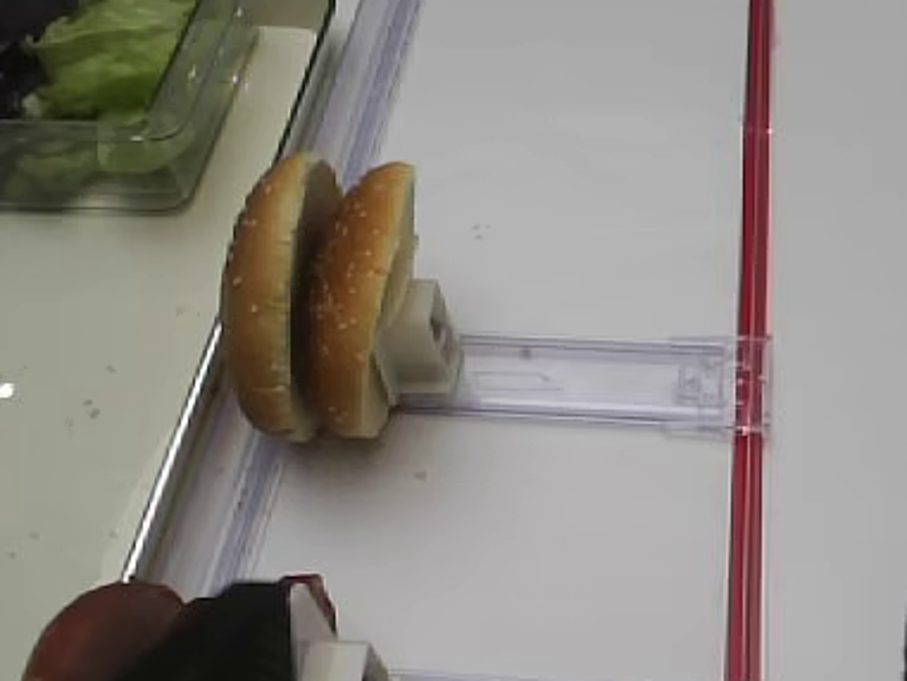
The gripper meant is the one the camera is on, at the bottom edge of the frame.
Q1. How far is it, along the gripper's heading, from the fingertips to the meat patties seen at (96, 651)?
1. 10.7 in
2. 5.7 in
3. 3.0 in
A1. 2. 5.7 in

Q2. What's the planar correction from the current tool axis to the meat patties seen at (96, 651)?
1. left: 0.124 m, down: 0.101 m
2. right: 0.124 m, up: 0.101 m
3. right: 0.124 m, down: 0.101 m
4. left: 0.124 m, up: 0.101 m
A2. 1. left: 0.124 m, down: 0.101 m

